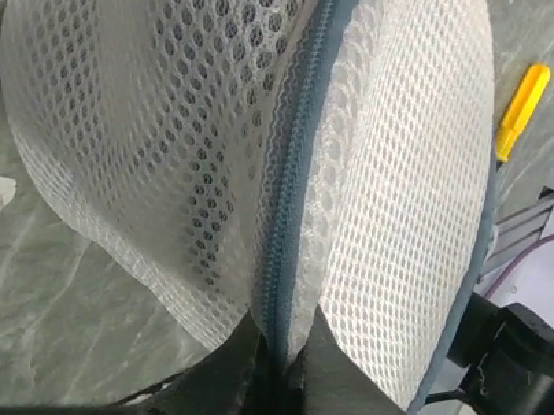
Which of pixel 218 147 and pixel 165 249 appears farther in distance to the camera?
pixel 165 249

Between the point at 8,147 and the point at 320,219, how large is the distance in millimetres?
135

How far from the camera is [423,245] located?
18.9 centimetres

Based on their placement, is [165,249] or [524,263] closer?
[165,249]

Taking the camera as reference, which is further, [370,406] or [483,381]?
[483,381]

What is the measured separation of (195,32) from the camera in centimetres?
12.0

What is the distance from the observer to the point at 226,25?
0.115 metres

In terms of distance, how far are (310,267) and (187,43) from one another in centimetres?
5.2

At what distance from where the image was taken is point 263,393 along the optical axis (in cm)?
8.4

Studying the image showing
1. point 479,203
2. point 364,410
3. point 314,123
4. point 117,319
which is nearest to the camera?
point 364,410

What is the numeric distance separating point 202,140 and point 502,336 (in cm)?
39.2

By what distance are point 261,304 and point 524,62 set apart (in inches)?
16.51

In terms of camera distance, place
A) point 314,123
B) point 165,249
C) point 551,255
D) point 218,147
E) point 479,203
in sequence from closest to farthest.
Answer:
point 314,123
point 218,147
point 165,249
point 479,203
point 551,255

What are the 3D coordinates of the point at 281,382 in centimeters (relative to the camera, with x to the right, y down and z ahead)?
(0.1, 2.7, 9.2)

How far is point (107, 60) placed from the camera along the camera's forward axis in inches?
5.72

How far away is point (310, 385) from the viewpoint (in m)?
0.086

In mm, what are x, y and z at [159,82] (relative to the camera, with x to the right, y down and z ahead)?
(-25, -27, 131)

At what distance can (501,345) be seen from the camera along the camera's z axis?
1.466 feet

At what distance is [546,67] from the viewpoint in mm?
463

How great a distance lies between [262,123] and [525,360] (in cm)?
39.2

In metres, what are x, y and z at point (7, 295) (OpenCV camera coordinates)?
(-0.100, 0.033, 0.226)

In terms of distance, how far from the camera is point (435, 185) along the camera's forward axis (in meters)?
0.187
